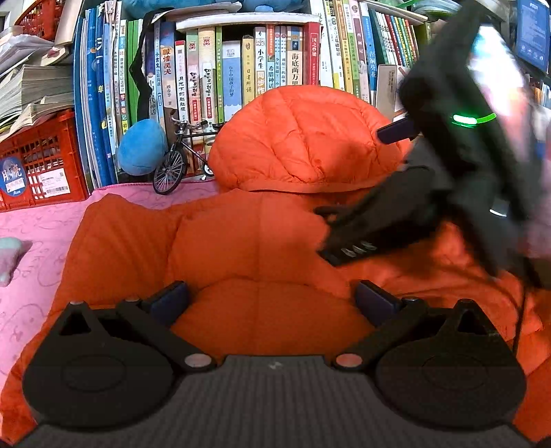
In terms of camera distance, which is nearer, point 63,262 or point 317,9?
point 63,262

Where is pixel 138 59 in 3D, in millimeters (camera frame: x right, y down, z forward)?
(-179, -217, 253)

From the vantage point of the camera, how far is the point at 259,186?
0.22 metres

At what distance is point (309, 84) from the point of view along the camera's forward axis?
306 mm

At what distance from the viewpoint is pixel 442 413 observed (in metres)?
0.03

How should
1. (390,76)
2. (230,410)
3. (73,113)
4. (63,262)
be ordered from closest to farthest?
(230,410)
(63,262)
(73,113)
(390,76)

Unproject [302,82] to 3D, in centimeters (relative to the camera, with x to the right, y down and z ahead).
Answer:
(3.9, -20.3, 32.7)

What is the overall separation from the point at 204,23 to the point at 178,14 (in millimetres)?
46

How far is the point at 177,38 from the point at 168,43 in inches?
0.57

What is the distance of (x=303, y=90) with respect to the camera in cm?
28.0

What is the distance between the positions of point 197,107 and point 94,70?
17.0cm

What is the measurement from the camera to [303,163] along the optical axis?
233 mm

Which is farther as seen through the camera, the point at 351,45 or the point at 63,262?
the point at 351,45

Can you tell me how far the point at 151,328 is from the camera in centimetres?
7.1

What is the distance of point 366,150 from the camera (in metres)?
0.26

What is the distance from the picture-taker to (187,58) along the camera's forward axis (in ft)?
0.95

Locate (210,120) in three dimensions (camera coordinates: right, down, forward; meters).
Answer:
(-0.092, -0.149, 0.342)

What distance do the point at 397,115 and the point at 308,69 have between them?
0.15 metres

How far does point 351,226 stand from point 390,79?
0.30 meters

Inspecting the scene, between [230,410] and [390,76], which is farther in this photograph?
[390,76]

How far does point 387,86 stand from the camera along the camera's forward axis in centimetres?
32.2

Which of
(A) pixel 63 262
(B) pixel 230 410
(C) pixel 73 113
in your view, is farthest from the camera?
(C) pixel 73 113

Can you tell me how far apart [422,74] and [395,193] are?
3.18 inches
